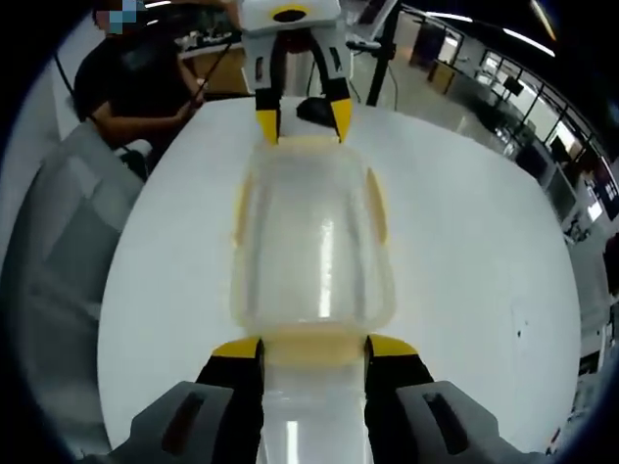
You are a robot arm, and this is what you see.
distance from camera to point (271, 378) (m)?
Approximately 0.146 m.
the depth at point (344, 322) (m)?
Approximately 0.176 m.
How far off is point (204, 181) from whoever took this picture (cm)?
Approximately 25.2 cm.
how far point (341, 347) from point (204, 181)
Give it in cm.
Approximately 25.6 cm.
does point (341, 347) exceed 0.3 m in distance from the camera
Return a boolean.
False
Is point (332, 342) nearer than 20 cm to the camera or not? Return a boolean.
True
